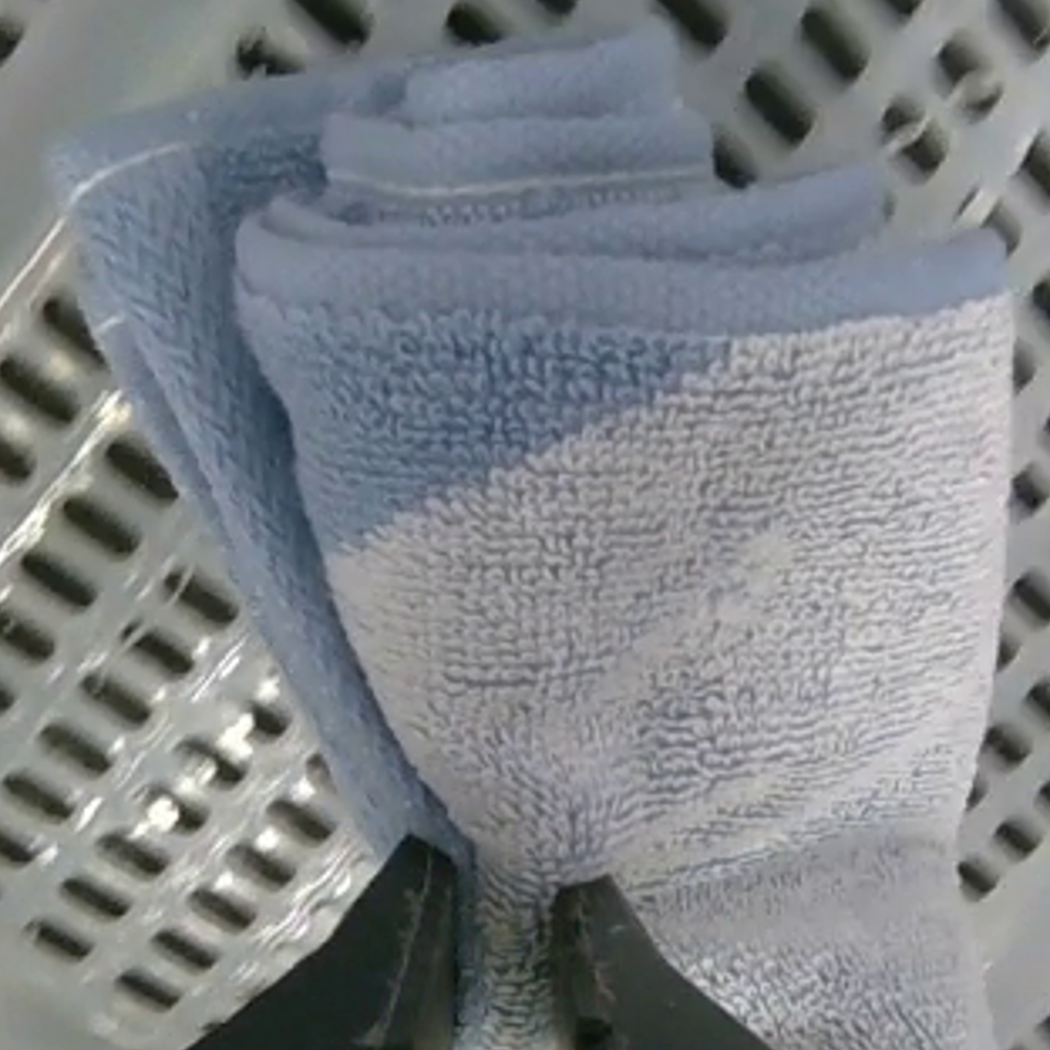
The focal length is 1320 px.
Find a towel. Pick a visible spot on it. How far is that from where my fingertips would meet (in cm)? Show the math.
Where the fingertips would meet: pixel (509, 883), depth ≈ 14.9 cm
Towel: pixel (593, 462), depth ≈ 11.1 cm
Ahead = object depth − fingertip depth = 11.1 − 14.9 = -3.8 cm
Right of the fingertips ≈ 0.8 cm
Down from the fingertips ≈ -4.0 cm
Straight-line distance = √(ahead² + right² + down²) = √((-3.8)² + 0.8² + (-4.0)²) = 5.6 cm
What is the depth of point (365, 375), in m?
0.11
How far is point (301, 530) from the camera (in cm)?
12.6
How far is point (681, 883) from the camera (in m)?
0.14
